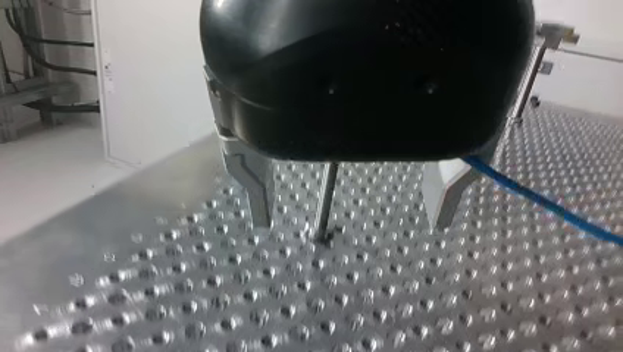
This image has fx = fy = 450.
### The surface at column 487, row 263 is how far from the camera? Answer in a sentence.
From the viewpoint of this photo, the surface at column 487, row 263 is 270 millimeters away.

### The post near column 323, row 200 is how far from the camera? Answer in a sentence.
From the viewpoint of this photo, the post near column 323, row 200 is 258 millimeters away.

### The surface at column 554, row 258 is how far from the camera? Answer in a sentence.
From the viewpoint of this photo, the surface at column 554, row 258 is 286 millimeters away.

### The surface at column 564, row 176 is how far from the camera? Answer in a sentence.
From the viewpoint of this photo, the surface at column 564, row 176 is 412 millimeters away.

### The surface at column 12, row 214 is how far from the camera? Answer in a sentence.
From the viewpoint of this photo, the surface at column 12, row 214 is 1382 millimeters away.

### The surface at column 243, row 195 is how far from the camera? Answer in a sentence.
From the viewpoint of this photo, the surface at column 243, row 195 is 296 millimeters away.

